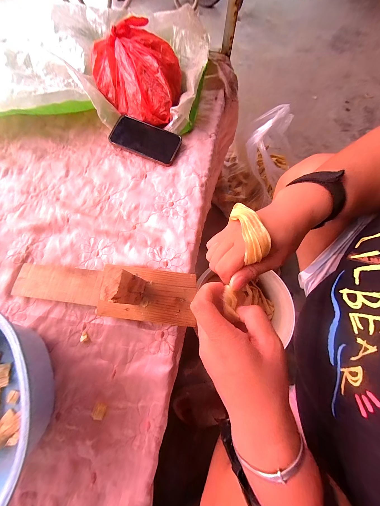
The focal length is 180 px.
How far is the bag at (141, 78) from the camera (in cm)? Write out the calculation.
Edges: (136, 15), (136, 119)
True size across the view: about 24.8 cm
Size in pixels = 119 - 15 = 104 px
Distance from the camera = focal length * true size / size in pixels = 180 * 24.8 / 104 = 42.9 cm
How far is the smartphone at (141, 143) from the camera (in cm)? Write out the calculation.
Edges: (112, 127), (177, 152)
True size across the view: about 16.3 cm
Size in pixels = sqrt((177 - 112)^2 + (152 - 127)^2) = 70 px
Distance from the camera = focal length * true size / size in pixels = 180 * 16.3 / 70 = 41.9 cm
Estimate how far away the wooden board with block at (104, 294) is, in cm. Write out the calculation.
Edges: (16, 278), (192, 300)
True size across the view: about 27.6 cm
Size in pixels = sqrt((192 - 16)^2 + (300 - 278)^2) = 177 px
Distance from the camera = focal length * true size / size in pixels = 180 * 27.6 / 177 = 28.1 cm
